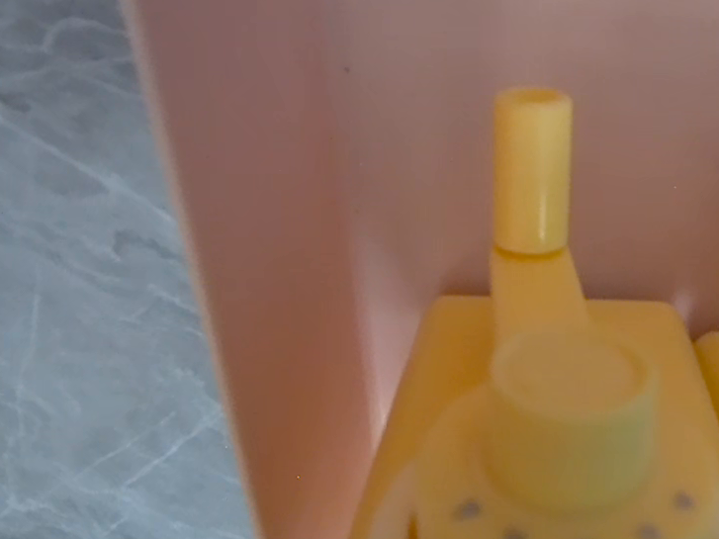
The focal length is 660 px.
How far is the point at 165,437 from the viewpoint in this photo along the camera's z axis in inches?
5.97

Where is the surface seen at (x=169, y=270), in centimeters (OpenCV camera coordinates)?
(-3.1, 0.1, 13.4)

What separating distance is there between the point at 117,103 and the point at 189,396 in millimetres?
54

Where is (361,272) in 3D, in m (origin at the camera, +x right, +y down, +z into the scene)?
(0.002, 0.001, 0.125)

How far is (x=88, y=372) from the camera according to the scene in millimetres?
148

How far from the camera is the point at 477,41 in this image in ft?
0.339

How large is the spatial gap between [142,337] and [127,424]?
0.021m

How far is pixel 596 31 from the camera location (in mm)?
98

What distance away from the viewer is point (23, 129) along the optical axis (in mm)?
128

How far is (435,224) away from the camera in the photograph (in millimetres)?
117

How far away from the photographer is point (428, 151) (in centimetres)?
11.3

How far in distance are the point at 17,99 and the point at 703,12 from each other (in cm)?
10.8

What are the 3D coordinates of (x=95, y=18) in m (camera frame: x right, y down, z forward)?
(-0.036, -0.035, 0.117)

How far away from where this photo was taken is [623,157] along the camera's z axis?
0.105 m

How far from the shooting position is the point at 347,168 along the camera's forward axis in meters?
0.117

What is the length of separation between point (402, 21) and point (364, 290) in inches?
1.75
